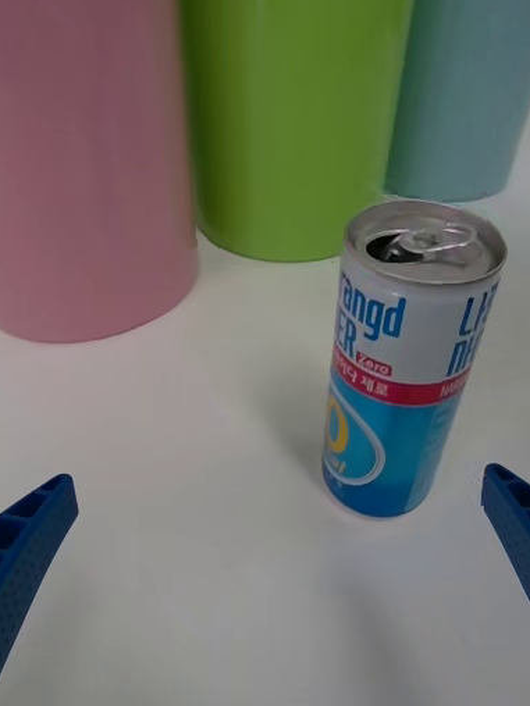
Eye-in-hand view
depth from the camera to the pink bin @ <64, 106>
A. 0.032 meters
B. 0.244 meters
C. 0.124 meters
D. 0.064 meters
B.
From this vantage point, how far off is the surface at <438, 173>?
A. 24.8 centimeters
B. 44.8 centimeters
B.
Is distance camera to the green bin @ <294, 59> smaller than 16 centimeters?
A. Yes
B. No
B.
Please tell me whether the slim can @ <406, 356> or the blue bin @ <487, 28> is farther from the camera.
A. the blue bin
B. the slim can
A.
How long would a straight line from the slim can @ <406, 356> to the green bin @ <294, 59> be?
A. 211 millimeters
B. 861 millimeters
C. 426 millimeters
A.
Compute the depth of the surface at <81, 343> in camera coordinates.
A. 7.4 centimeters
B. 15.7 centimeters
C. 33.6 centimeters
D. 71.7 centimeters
C.
